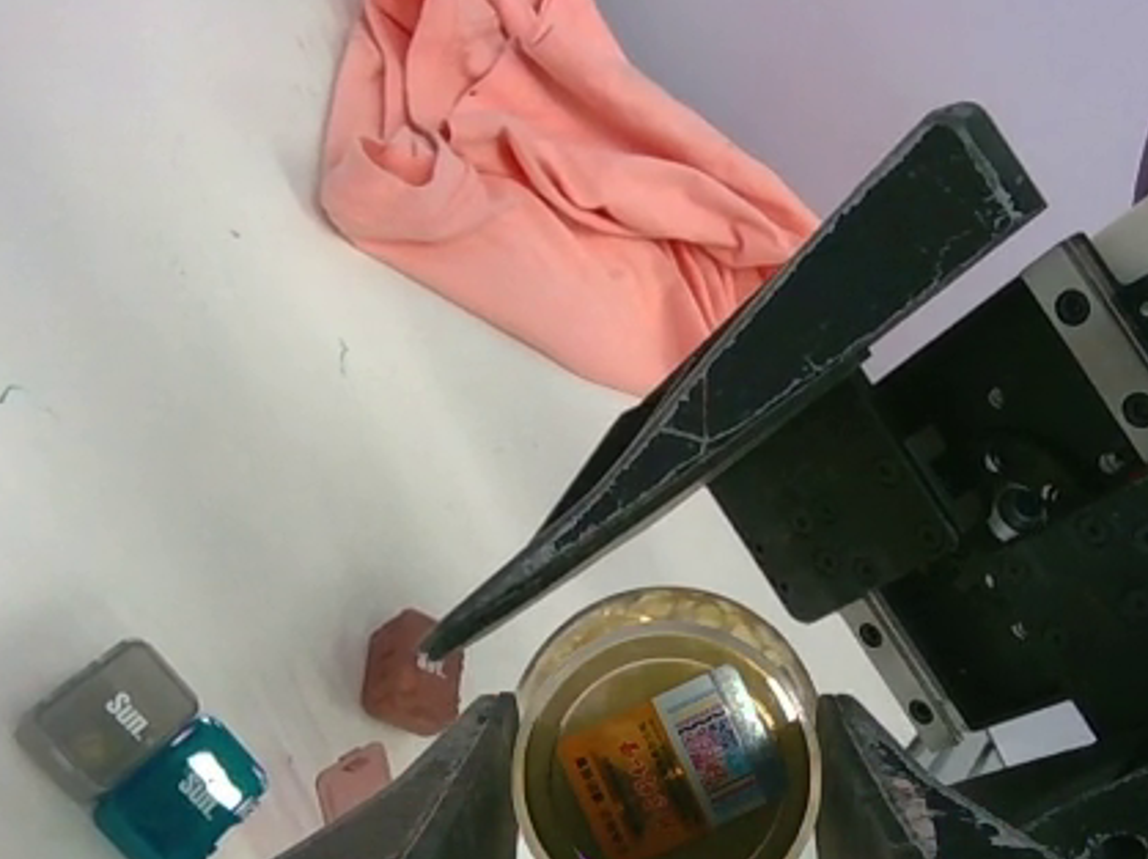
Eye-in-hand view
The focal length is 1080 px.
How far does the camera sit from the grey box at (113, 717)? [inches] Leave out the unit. 10.9
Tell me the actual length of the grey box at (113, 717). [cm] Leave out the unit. 4.0
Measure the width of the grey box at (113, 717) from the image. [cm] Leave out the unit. 2.8
